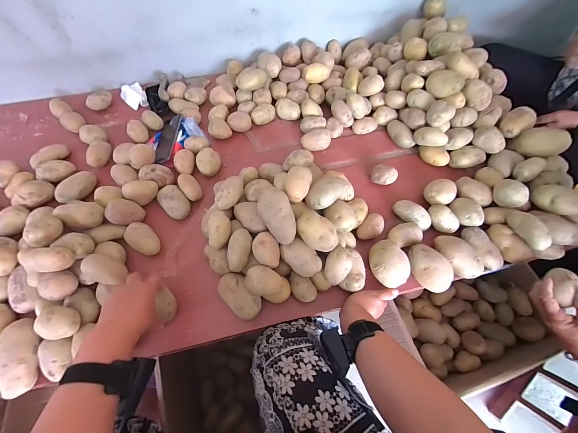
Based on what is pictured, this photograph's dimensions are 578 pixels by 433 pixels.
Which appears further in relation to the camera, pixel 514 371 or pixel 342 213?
pixel 514 371

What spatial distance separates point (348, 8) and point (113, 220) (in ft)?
2.795

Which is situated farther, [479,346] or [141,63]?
[141,63]

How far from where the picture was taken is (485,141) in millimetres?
652

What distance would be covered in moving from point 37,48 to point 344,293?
971 mm

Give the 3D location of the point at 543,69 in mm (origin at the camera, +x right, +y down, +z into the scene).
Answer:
(870, -503, 902)

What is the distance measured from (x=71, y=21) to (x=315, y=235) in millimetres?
786

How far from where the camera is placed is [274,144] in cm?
70.9

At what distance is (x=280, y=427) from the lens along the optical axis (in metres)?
0.398

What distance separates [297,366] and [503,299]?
669 mm

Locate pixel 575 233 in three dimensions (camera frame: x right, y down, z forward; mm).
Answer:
(571, 35, 524)

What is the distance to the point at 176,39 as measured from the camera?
728 millimetres

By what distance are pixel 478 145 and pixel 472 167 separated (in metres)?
0.059

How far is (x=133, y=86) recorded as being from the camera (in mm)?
785

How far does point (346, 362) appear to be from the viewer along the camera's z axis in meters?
0.419

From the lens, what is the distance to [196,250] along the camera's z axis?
578 millimetres

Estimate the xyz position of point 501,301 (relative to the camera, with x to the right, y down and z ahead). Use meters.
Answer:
(0.602, 0.241, 0.748)

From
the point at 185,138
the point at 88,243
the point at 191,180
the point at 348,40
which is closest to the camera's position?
the point at 88,243

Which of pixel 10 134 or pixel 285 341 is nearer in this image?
pixel 285 341

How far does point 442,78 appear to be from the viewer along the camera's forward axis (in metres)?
0.632

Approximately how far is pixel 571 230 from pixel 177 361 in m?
1.044

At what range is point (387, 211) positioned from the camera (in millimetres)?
623

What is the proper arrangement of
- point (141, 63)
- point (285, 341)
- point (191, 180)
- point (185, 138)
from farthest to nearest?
1. point (141, 63)
2. point (185, 138)
3. point (191, 180)
4. point (285, 341)
